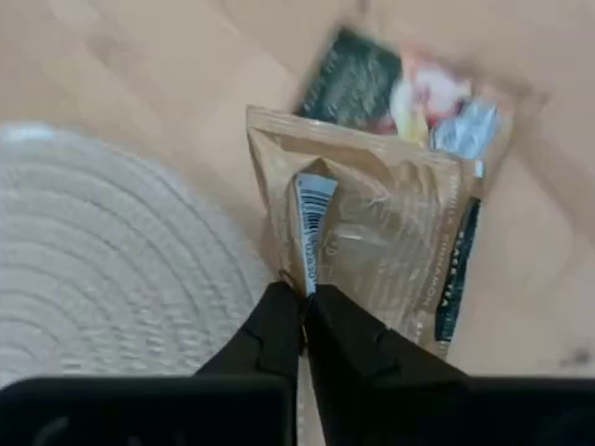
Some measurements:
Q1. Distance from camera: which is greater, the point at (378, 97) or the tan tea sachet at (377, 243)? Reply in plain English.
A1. Checking the point at (378, 97) against the tan tea sachet at (377, 243), the farther from the camera turns out to be the point at (378, 97).

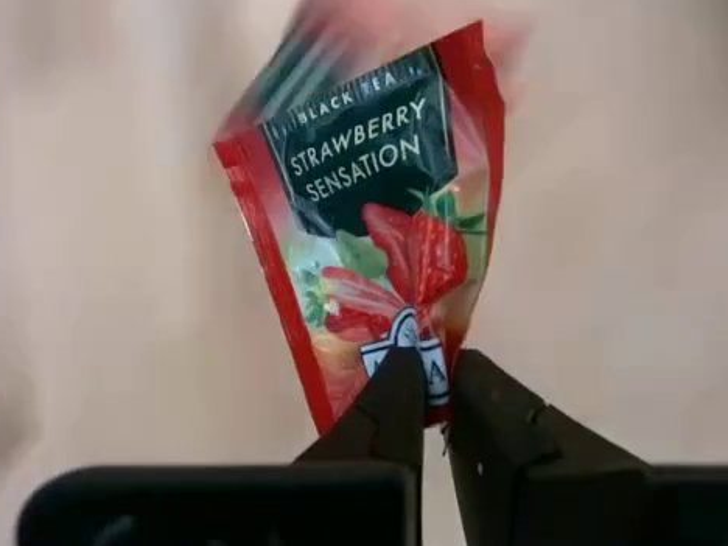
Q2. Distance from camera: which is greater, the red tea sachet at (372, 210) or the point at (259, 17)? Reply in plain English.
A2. Checking the red tea sachet at (372, 210) against the point at (259, 17), the farther from the camera turns out to be the point at (259, 17).

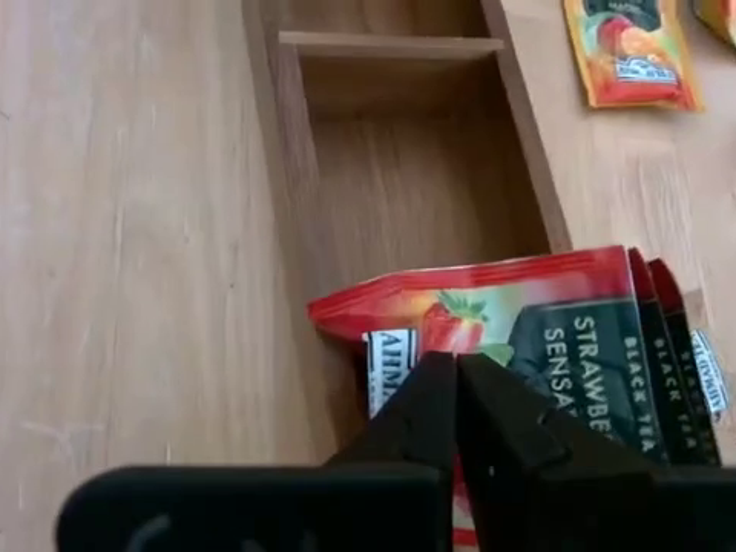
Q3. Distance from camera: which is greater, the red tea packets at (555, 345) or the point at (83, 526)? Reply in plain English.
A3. Checking the red tea packets at (555, 345) against the point at (83, 526), the farther from the camera turns out to be the red tea packets at (555, 345).

